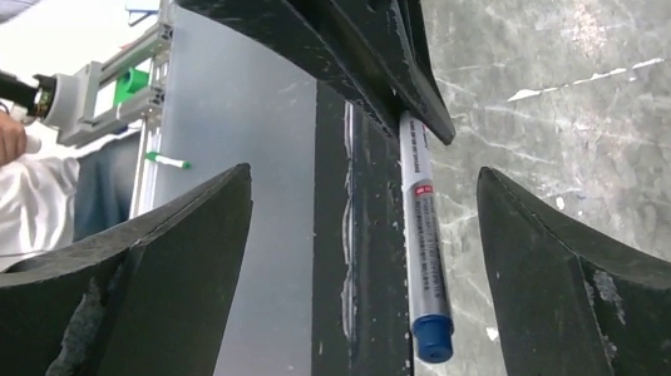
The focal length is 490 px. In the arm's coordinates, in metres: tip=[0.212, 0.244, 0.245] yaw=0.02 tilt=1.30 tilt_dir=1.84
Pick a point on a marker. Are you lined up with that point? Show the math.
Marker: at (420, 247)
Going straight down, the gripper lands at: (398, 188)
Error right in the image ≈ 0.018 m
Error up in the image ≈ -0.019 m
Image right, in the arm's axes = (cos(yaw), sin(yaw)) = (cos(0.02), sin(0.02)) = (1.000, 0.020)
Image up, in the arm's axes = (-sin(yaw), cos(yaw)) = (-0.020, 1.000)
Move = error right × image right + error up × image up = 0.018 × (1.000, 0.020) + (-0.019) × (-0.020, 1.000) = (0.018, -0.019) m
Goal = tip + move = (0.212, 0.244) + (0.018, -0.019) = (0.230, 0.225) m
Length of the move = √(0.018² + (-0.019)²) = 0.026 m
Lined up (within 0.02 m)? 0.026 ≥ 0.02, so no
